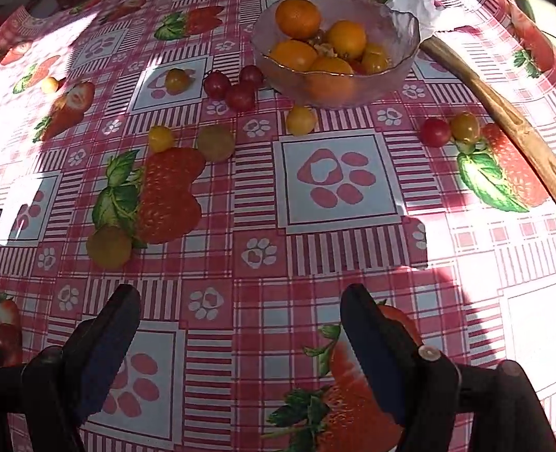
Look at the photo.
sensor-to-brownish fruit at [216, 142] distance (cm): 19.5
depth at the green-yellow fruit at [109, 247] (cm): 16.2
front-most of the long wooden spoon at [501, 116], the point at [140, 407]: point at [140, 407]
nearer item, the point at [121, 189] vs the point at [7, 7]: point at [121, 189]
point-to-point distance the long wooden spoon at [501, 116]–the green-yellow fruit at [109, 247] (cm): 28.6
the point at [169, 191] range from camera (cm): 19.9
